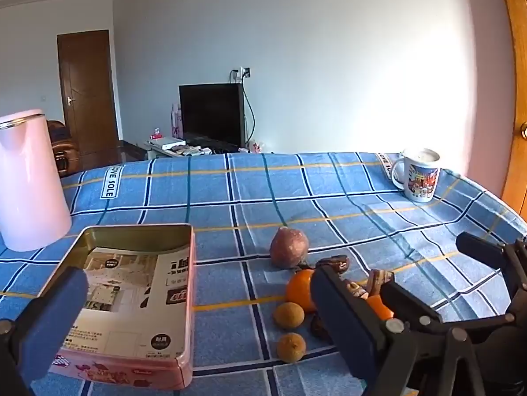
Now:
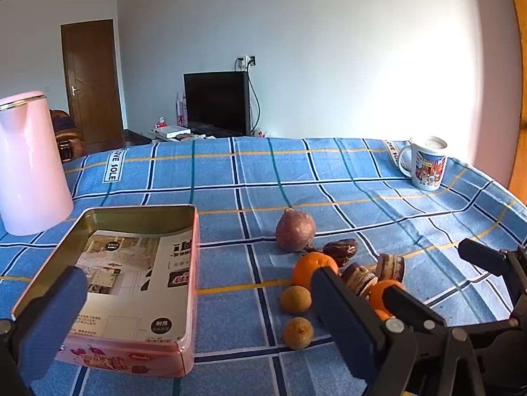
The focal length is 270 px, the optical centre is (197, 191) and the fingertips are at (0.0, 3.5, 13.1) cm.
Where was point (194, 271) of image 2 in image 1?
[192, 288]
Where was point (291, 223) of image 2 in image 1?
[284, 241]
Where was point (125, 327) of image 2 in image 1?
[125, 342]
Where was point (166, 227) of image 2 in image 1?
[163, 244]
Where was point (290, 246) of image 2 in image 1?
[284, 263]
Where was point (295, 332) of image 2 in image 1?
[288, 346]
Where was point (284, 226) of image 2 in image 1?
[278, 244]
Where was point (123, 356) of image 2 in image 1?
[125, 371]
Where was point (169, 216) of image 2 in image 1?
[166, 234]
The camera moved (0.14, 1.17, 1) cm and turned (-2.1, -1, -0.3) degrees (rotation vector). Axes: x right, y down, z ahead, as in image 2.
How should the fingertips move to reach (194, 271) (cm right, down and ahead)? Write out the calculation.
In image 1: (192, 288)
Lens distortion: small
Without the rotation = (192, 288) rotated by (2.1, 1, 0.3) degrees = (196, 277)
Shift in y = 277 − 271 = 6 px, too small to triangulate
Depth by eye ≈ 24.0 cm
Right of the camera ≈ -0.3 cm
Down from the camera ≈ 7.3 cm
Offset = (right, down, depth) − fingertips = (-0.3, 7.3, 24.0) − (0.0, 3.5, 13.1) = (-0.3, 3.8, 10.9) cm
If I closed now, would that point be between the fingertips? no
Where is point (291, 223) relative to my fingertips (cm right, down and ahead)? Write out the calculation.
In image 1: (284, 241)
Lens distortion: small
Without the rotation = (284, 241) rotated by (2.1, 1, 0.3) degrees = (288, 232)
Shift in y = 232 − 223 = 9 px, too small to triangulate
Depth by eye ≈ 28.3 cm
Right of the camera ≈ 10.2 cm
Down from the camera ≈ 3.5 cm
Offset = (right, down, depth) − fingertips = (10.2, 3.5, 28.3) − (0.0, 3.5, 13.1) = (10.2, 0.0, 15.2) cm
If I closed now, would that point be between the fingertips? no
